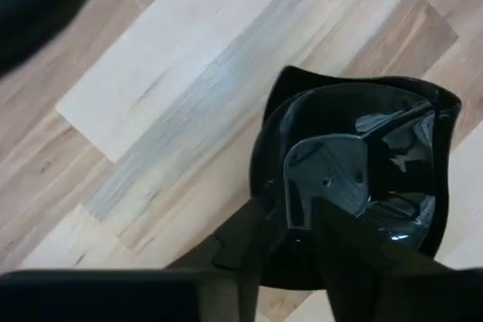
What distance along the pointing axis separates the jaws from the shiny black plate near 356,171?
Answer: 0.9 cm.
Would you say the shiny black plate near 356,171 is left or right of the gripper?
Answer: Right.
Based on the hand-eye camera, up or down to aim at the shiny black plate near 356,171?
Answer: Up.
